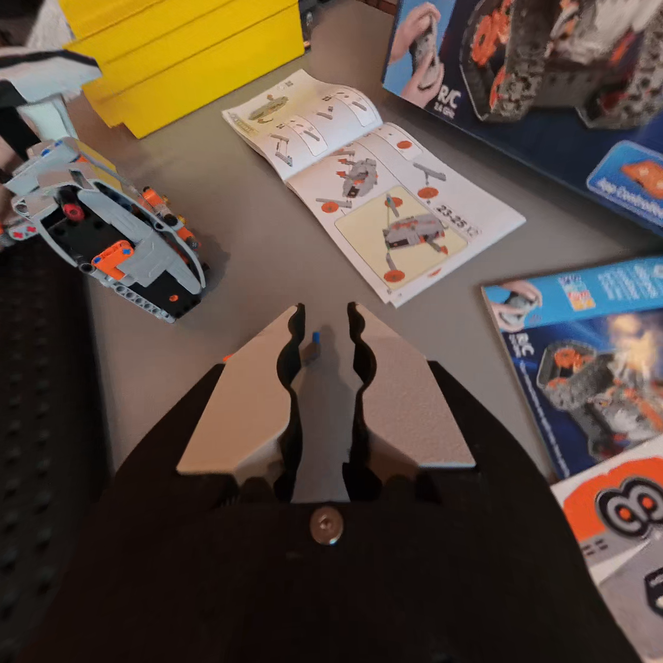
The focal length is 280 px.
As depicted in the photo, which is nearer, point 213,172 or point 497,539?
point 497,539

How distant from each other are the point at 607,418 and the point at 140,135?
1.870ft

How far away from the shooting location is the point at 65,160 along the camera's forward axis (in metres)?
0.155

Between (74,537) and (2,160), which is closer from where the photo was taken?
(74,537)

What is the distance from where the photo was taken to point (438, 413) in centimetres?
7.6

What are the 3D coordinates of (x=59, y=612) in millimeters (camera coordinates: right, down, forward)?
(-43, 44, 44)

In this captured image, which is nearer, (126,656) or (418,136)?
(126,656)

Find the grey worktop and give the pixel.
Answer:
(272, 251)

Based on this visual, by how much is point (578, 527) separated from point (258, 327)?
221 millimetres

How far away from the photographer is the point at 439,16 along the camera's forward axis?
0.727 feet

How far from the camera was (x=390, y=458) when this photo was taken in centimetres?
6.7

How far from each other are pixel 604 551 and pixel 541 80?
0.900ft

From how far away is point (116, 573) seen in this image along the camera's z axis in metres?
0.047

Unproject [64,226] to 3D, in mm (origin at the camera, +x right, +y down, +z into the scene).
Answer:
(-147, -58, 153)

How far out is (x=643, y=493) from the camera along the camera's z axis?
0.442 ft

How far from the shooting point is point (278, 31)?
36.1 centimetres

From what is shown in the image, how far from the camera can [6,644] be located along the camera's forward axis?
146 millimetres

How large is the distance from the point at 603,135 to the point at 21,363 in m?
0.449
